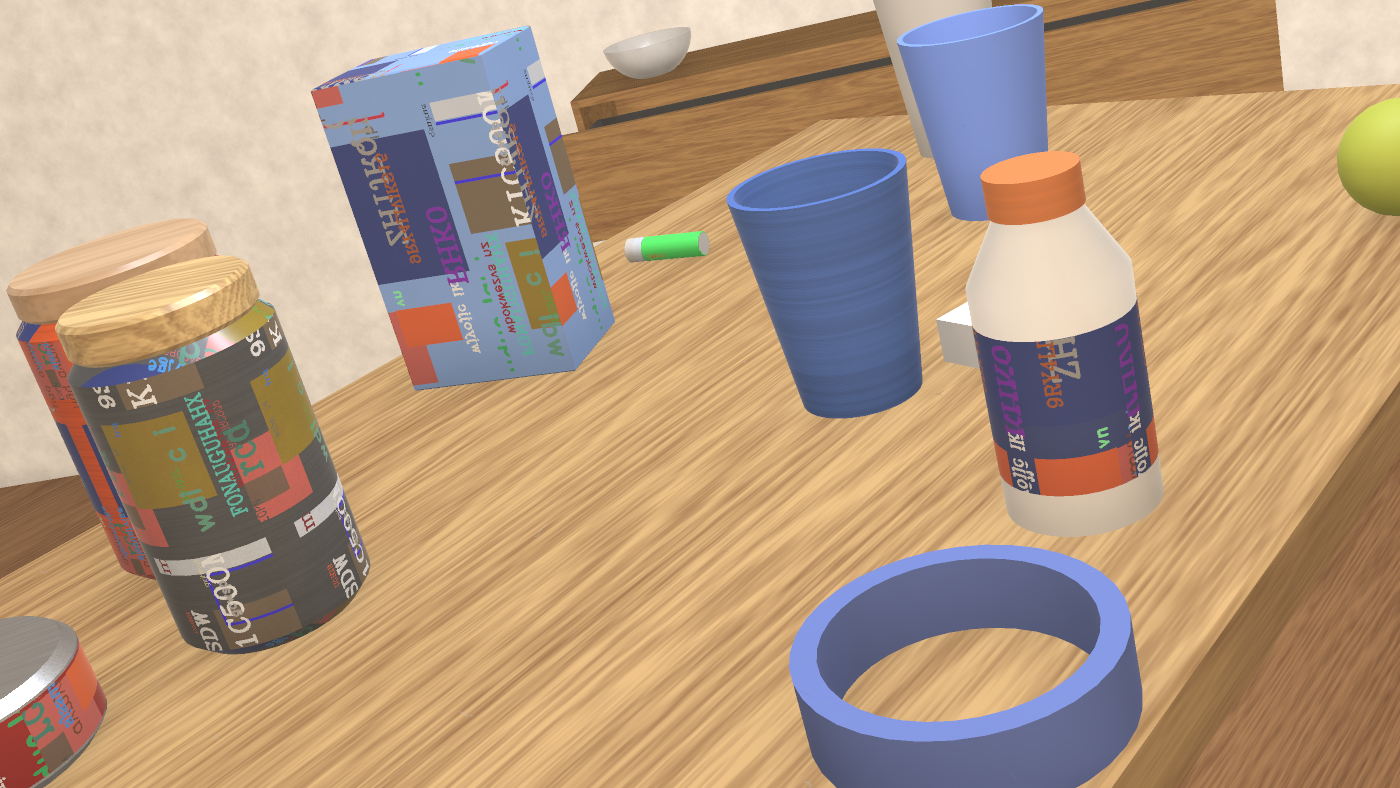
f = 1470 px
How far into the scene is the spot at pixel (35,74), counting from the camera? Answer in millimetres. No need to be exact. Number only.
3030

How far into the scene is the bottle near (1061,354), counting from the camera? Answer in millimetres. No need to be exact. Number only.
443

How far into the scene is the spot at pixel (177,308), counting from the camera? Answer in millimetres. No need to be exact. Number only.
487

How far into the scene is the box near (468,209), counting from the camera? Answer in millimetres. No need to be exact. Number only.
700

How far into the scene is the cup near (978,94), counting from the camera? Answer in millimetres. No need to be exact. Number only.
744

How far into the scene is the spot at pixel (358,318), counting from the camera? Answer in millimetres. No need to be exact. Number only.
3152

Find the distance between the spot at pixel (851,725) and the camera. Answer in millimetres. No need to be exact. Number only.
367

